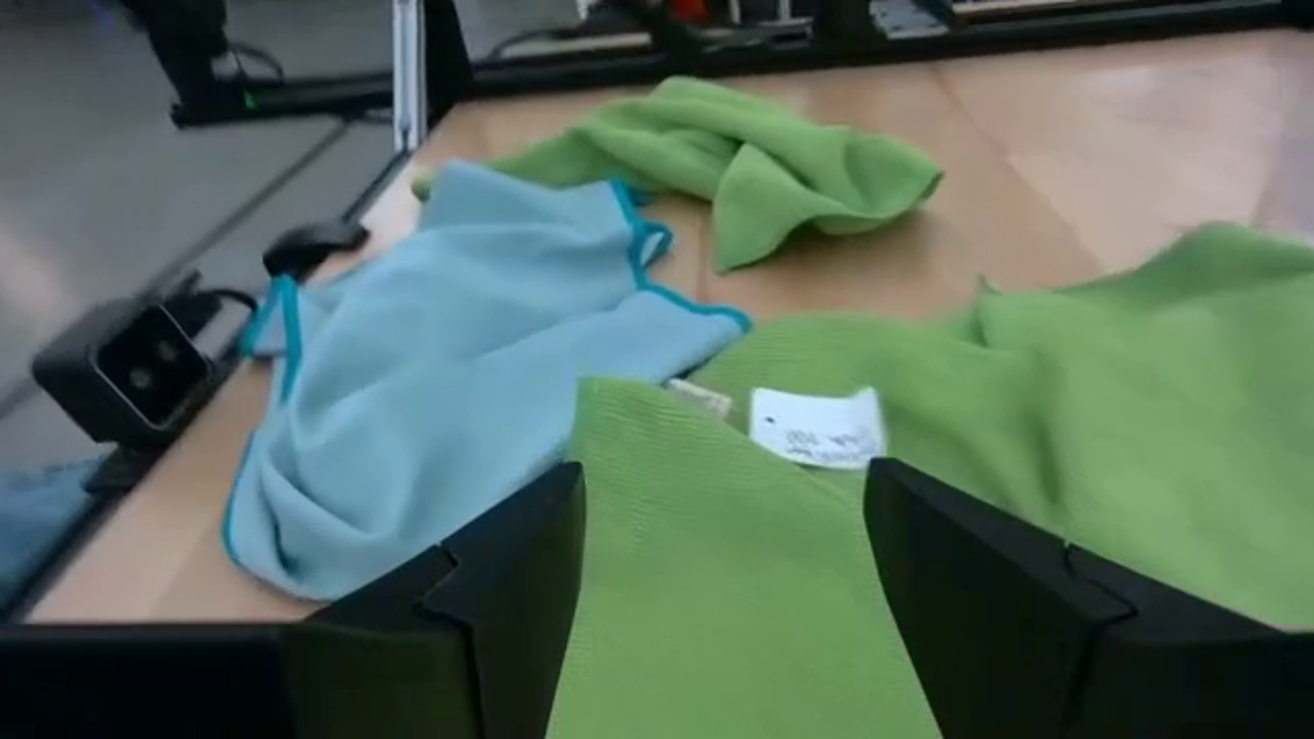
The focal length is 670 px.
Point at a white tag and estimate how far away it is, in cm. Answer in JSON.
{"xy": [818, 428], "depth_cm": 24.4}
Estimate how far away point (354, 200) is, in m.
0.462
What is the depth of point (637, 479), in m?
0.210
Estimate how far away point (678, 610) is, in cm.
19.9
